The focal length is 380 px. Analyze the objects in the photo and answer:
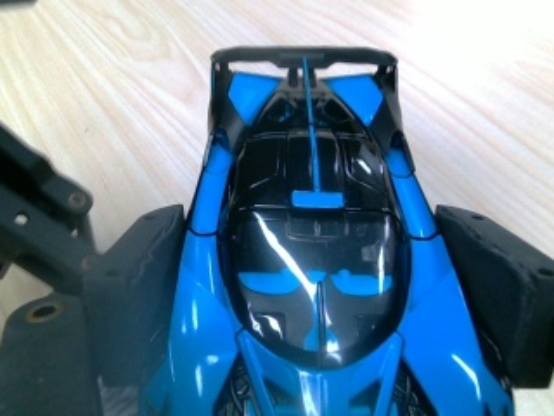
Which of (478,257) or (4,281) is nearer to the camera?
(478,257)

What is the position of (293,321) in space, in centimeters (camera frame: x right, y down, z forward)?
(0.3, 2.2, 7.1)

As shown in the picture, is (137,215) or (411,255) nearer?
(411,255)

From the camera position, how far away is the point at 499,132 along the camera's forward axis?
0.720 ft

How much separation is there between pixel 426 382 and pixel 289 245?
0.115 ft

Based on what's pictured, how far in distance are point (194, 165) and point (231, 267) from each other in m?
0.166

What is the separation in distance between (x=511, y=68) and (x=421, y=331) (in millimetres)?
239

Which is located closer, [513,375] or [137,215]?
[513,375]

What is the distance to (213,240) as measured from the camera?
8.0 centimetres

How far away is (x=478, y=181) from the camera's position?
0.206 m

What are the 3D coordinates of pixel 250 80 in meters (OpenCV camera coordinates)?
(-0.007, -0.033, 0.096)

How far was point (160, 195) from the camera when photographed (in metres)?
0.225

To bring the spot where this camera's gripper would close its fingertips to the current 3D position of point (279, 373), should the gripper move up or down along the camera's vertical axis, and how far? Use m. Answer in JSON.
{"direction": "down", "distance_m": 0.023}

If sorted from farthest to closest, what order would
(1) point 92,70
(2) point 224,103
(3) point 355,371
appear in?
(1) point 92,70 > (2) point 224,103 > (3) point 355,371

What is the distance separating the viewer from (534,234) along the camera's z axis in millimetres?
188

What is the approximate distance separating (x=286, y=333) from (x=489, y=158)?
191 millimetres

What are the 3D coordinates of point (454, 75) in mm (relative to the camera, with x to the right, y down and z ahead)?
(116, -86, 244)

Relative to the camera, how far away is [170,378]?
0.068 metres

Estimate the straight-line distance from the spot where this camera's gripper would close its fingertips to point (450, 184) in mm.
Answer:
130

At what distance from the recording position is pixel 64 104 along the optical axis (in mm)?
275

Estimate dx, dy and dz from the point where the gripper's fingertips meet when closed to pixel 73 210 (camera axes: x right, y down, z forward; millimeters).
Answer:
(-75, -6, 10)

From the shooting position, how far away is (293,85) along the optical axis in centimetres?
9.5

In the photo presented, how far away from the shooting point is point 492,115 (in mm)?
226

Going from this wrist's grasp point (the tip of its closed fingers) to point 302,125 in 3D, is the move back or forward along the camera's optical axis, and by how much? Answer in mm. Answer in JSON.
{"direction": "back", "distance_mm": 23}

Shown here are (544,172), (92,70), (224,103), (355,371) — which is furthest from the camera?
(92,70)

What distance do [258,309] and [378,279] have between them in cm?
2.4

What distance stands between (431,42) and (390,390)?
0.260 meters
